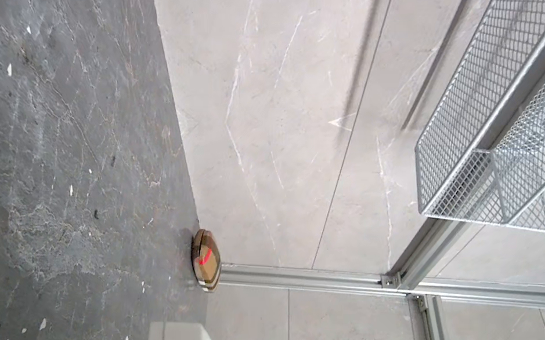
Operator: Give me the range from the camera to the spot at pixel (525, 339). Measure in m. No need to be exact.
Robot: From where the picture was taken, the spot at pixel (525, 339) is about 0.87 metres away.
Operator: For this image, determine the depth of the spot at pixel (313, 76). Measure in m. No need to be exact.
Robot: The estimated depth of the spot at pixel (313, 76) from the camera is 0.49 metres.
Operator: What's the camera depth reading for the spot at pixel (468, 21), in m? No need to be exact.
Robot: The spot at pixel (468, 21) has a depth from the camera of 0.45 metres.
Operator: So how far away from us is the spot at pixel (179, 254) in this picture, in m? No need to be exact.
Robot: The spot at pixel (179, 254) lies at roughly 0.50 metres from the camera.
